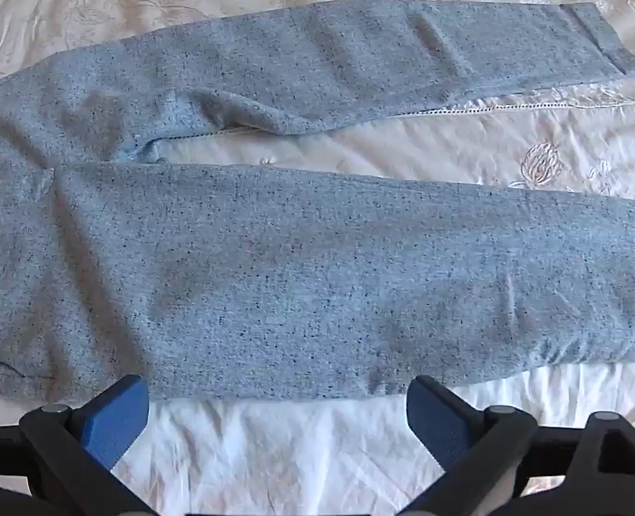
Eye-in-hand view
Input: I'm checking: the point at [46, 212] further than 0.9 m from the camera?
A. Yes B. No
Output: B
